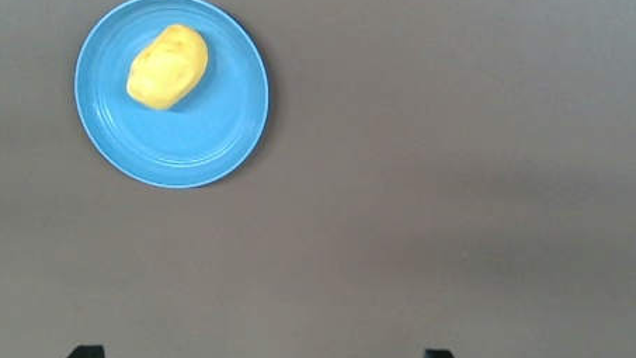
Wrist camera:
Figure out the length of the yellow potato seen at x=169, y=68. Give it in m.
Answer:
Estimated 0.088 m.
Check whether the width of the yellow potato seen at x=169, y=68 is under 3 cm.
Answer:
No
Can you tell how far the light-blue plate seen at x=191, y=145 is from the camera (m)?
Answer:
Around 0.588 m.
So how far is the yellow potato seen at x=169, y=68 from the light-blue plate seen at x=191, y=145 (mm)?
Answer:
About 97 mm, straight-line.
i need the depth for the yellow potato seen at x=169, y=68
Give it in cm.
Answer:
The depth is 52.4 cm.
